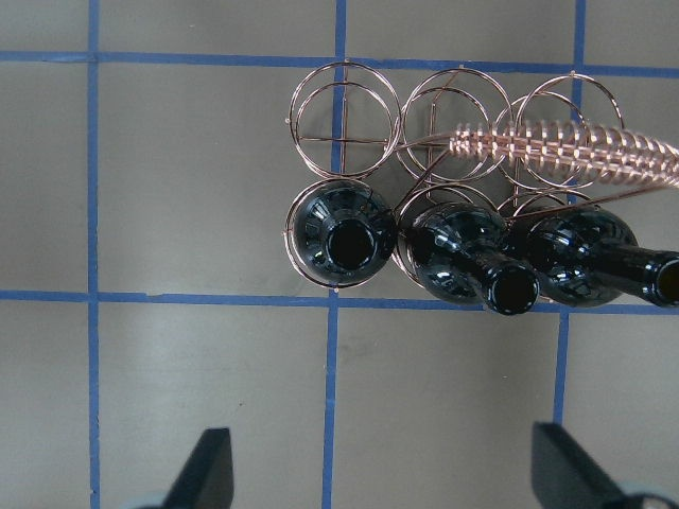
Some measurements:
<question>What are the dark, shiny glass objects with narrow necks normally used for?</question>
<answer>Holding liquids such as drinks</answer>
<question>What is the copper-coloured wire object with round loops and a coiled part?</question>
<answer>A wire bottle rack</answer>
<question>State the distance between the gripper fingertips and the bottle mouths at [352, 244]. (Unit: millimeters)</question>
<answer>106 mm</answer>
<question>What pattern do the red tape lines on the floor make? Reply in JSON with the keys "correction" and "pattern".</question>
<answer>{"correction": "The lines are blue, not red", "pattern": "grid"}</answer>
